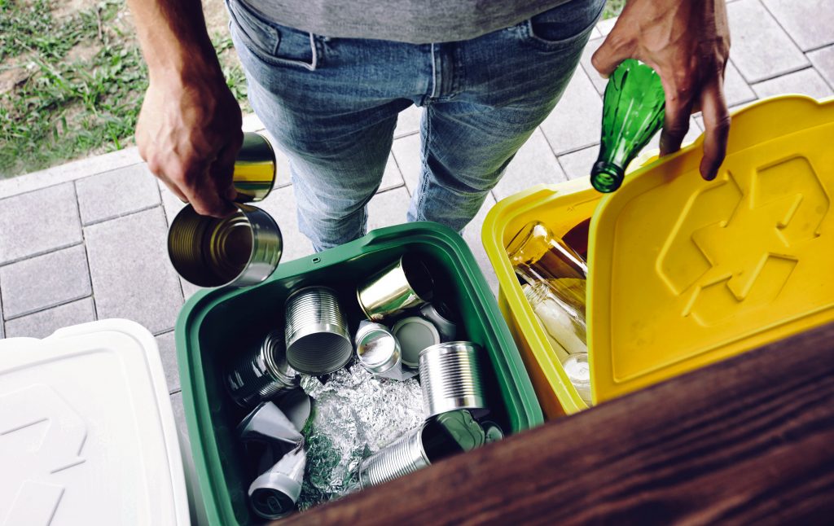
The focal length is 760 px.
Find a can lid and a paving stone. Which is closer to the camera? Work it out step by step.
Can lid: pixel (414, 338), depth ≈ 90.4 cm
Paving stone: pixel (134, 270), depth ≈ 122.7 cm
Depths: 90.4 < 122.7
Answer: can lid
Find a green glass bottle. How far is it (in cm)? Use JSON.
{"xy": [627, 120], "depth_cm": 80.9}
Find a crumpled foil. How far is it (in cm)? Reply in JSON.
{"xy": [353, 427], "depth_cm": 89.1}
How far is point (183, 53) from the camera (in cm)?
64.7
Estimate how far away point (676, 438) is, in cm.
36.1
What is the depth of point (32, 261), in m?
1.229
